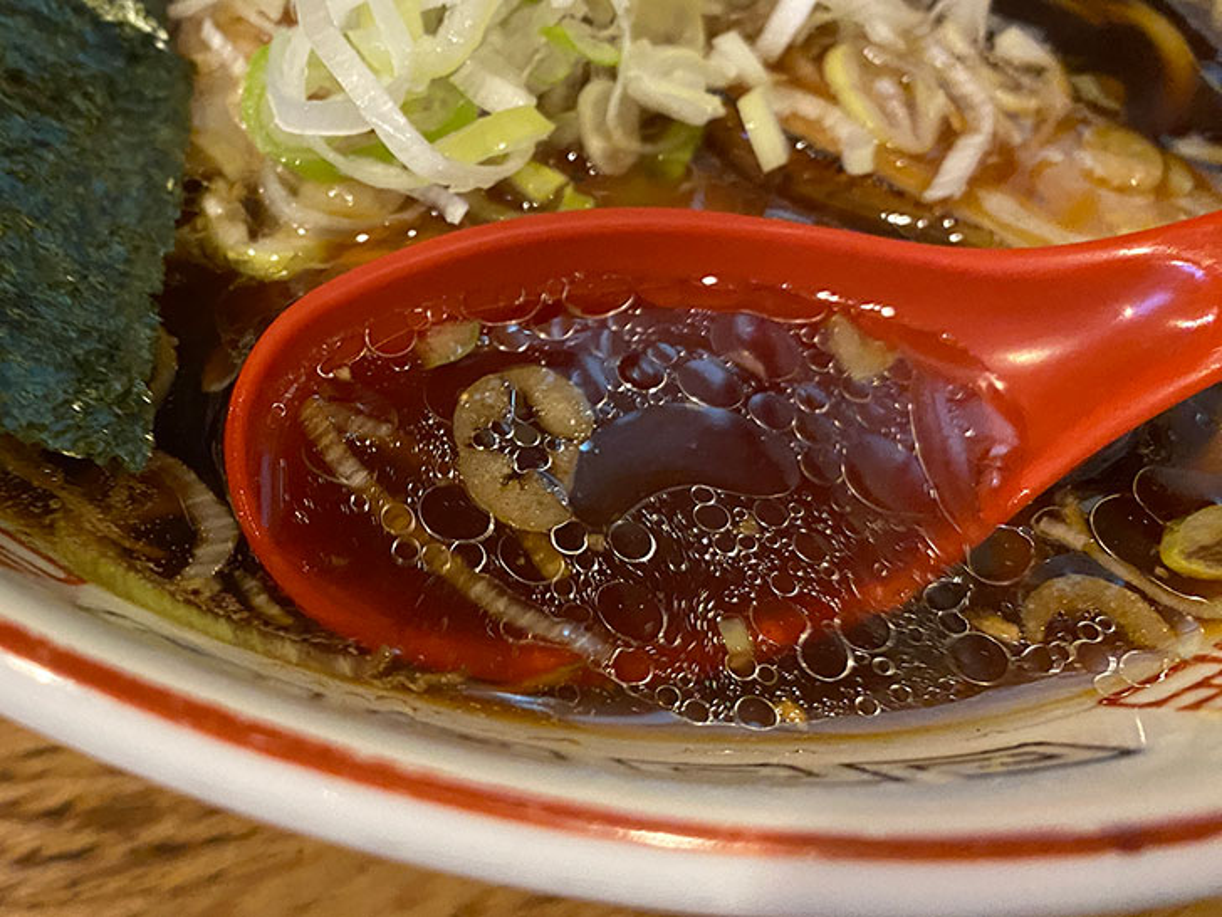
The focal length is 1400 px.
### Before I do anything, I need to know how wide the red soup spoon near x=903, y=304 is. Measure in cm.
3.9

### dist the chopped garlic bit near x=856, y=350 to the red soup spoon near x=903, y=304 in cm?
0.6

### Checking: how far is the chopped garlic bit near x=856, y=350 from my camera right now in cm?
13.4

